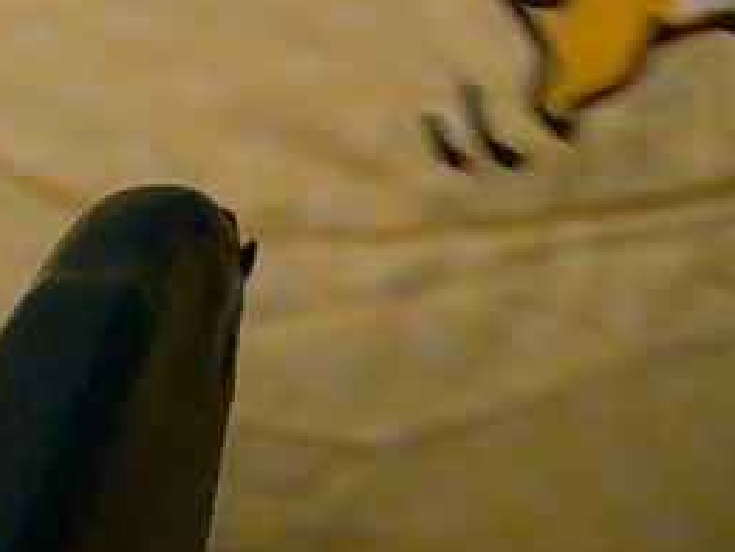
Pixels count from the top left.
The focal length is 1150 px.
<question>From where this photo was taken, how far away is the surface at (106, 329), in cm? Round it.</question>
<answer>approximately 7 cm</answer>
